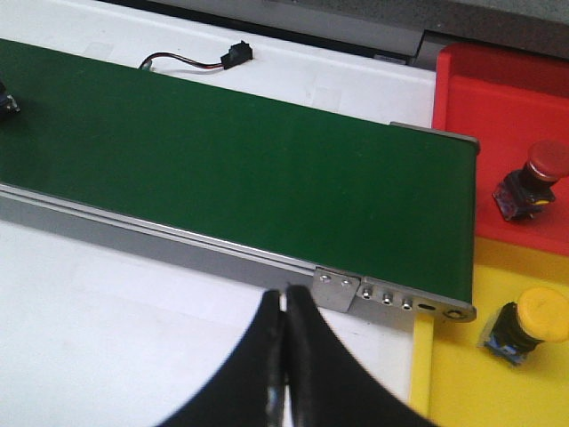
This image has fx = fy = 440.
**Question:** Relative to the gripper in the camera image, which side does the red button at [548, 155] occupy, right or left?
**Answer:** Right.

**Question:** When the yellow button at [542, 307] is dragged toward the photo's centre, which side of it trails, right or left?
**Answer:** Right.

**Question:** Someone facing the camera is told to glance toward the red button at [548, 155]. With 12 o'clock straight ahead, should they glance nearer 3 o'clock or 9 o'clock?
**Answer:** 9 o'clock.

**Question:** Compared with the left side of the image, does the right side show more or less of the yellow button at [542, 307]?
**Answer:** More.

